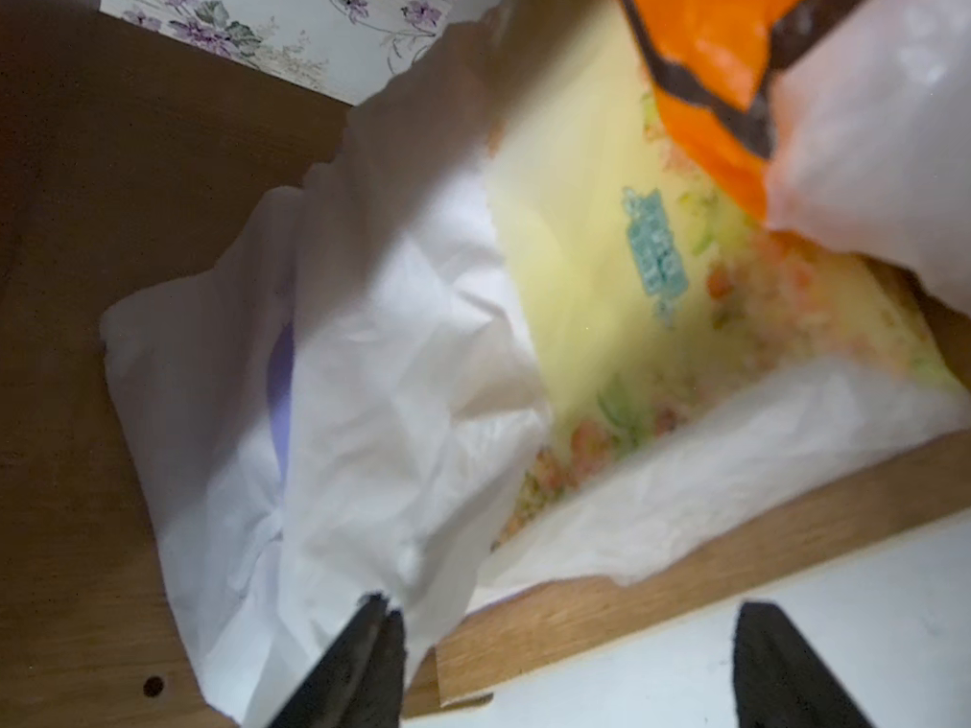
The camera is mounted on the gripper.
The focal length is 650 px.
Robot, is the yellow tissue pack under 0.02 m from your finger tips? (yes/no)
No
